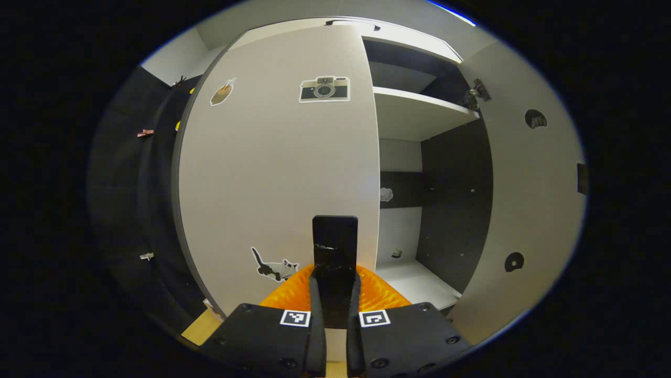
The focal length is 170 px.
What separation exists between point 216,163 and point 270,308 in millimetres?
172

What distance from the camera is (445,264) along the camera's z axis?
339 millimetres

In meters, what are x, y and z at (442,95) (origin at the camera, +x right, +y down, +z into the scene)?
(0.270, -0.273, 0.287)

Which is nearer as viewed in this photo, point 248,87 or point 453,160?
point 248,87

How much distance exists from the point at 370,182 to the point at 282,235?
10.7 cm

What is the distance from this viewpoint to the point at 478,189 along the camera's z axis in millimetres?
250

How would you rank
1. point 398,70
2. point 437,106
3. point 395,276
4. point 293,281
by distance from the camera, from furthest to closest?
point 395,276
point 398,70
point 437,106
point 293,281

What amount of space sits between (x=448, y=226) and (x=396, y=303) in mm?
379

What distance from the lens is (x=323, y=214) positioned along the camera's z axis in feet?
0.527

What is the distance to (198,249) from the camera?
15.6 cm

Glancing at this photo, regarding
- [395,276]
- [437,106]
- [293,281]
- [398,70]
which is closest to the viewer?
[293,281]

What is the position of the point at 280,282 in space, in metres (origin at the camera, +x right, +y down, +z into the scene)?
(-0.063, 0.120, 0.163)

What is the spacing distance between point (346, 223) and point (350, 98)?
14.8 centimetres

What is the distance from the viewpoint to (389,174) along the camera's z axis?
0.461 metres

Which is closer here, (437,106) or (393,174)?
(437,106)

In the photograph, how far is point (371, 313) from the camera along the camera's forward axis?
0.061 metres

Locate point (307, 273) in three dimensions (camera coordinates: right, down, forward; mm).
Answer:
(-22, 76, 122)

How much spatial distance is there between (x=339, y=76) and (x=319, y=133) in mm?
92

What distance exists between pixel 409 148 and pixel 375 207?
38.8 cm

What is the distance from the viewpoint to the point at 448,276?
0.313 meters

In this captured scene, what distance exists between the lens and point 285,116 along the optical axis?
0.155m

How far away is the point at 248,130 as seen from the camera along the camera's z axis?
154mm

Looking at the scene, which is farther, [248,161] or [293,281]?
[248,161]
